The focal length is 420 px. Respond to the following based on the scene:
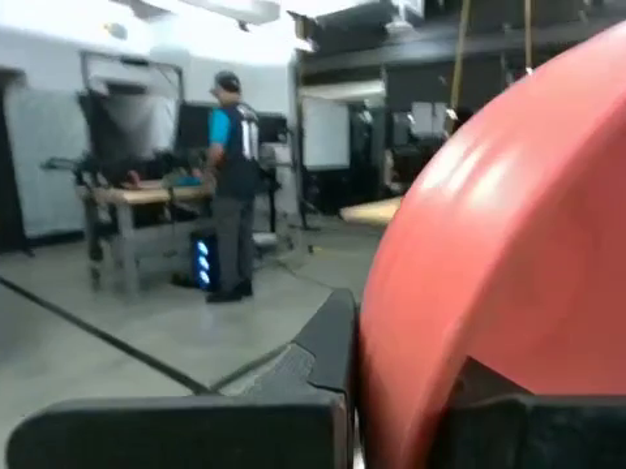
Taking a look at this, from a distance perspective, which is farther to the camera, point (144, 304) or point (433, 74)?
point (433, 74)

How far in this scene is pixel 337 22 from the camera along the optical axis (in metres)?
4.41

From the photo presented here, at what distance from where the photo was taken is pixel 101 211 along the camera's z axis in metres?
2.80

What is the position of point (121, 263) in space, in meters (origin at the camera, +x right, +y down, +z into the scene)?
(-1.200, 0.185, 2.661)

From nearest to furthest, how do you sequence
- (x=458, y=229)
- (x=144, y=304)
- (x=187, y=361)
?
(x=458, y=229), (x=187, y=361), (x=144, y=304)

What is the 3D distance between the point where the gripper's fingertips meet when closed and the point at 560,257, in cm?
6.9

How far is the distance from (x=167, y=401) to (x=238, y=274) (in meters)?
2.95

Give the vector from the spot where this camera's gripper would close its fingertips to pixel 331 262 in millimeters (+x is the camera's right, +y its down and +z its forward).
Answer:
(171, 249, 3949)

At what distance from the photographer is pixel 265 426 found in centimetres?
3.5

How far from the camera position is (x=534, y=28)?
3.45 m

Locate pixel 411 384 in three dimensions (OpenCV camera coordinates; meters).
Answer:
(0.015, 0.023, 0.062)

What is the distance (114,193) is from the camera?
2.49 meters

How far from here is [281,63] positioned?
14.909ft

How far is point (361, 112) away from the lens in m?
4.49

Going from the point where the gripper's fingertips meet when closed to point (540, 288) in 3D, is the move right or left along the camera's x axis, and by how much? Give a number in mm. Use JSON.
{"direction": "right", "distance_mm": 59}

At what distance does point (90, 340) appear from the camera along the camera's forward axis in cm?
228.0

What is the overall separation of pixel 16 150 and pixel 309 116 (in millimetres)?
2637

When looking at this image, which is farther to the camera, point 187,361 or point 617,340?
point 187,361

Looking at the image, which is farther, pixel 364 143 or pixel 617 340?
pixel 364 143

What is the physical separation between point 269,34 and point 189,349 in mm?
3492

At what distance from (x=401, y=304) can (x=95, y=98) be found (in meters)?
3.50

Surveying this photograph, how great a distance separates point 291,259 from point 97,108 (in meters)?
2.06

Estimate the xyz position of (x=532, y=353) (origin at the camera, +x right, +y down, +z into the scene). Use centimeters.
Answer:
(7.0, 3.8, 13.2)

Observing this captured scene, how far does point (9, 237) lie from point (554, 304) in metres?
4.00

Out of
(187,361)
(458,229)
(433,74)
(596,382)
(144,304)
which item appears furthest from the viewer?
(433,74)

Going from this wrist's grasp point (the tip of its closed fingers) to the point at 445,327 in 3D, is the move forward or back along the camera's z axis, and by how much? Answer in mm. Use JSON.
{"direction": "back", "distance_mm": 51}

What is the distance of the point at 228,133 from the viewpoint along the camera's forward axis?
2671 millimetres
